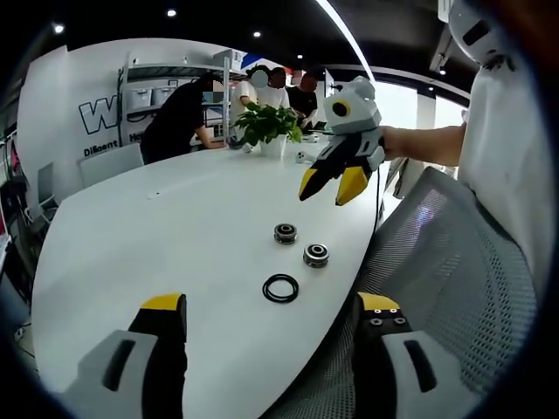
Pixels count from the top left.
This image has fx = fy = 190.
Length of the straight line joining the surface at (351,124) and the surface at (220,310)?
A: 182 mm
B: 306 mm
B: 306 mm
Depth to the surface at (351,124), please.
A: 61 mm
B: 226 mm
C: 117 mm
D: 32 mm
B: 226 mm
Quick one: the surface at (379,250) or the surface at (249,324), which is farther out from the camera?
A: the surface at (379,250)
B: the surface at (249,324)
A: the surface at (379,250)
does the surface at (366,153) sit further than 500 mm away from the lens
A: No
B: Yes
A: No
